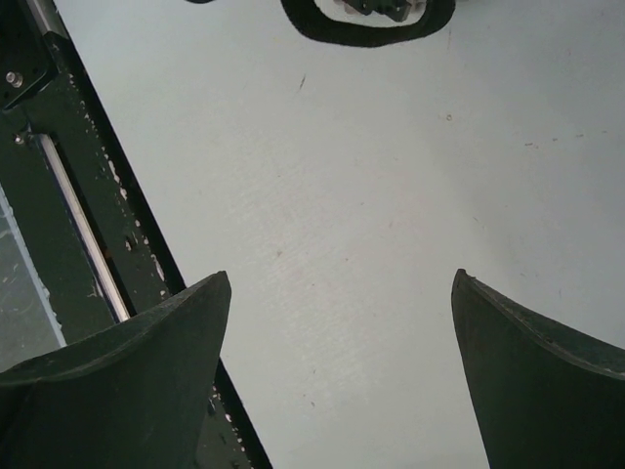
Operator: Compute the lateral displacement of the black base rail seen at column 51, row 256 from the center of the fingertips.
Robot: left by 10.5 inches
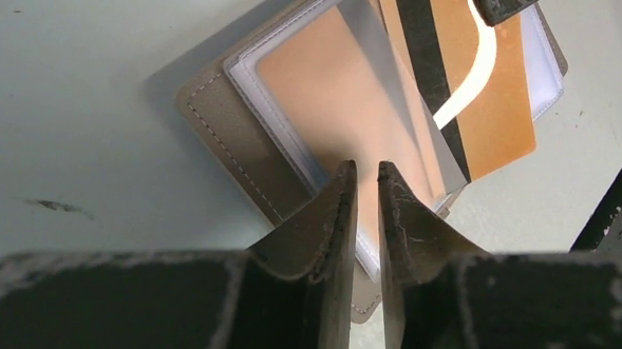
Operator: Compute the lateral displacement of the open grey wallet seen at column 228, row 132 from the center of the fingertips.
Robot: left by 1.6 inches
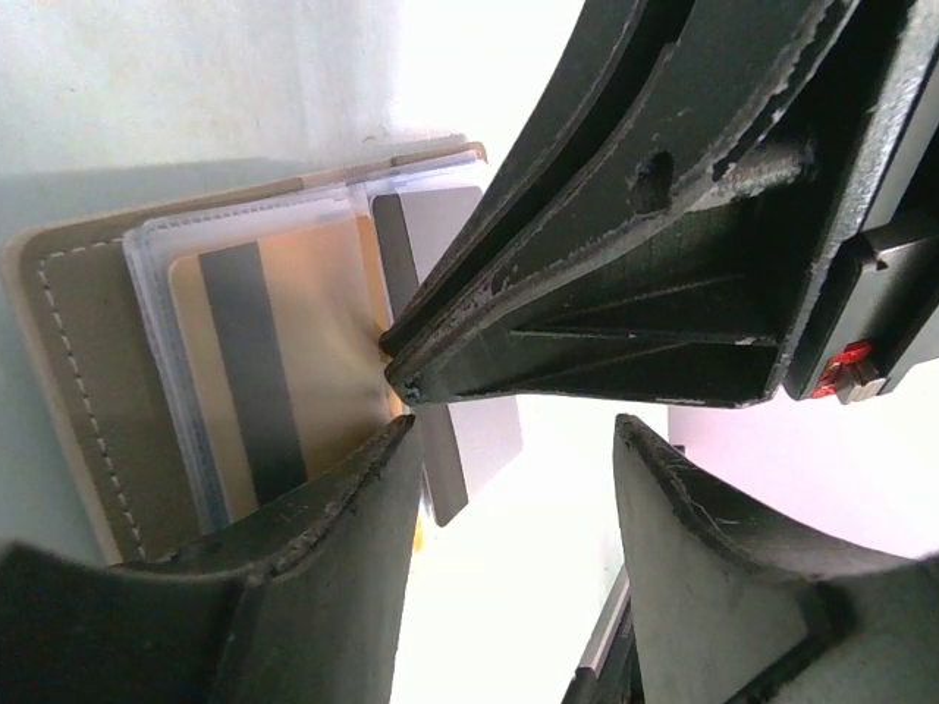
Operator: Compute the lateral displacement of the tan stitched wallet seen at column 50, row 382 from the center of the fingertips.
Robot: left by 2.3 inches
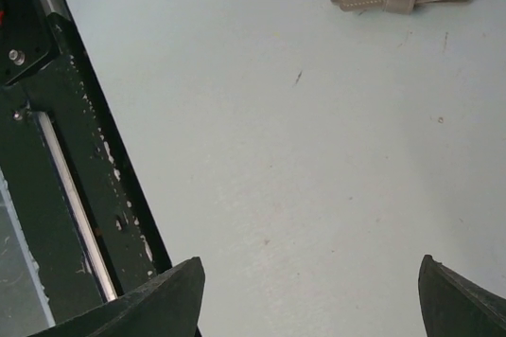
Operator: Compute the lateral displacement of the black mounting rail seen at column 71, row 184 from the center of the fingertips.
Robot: left by 8.8 inches
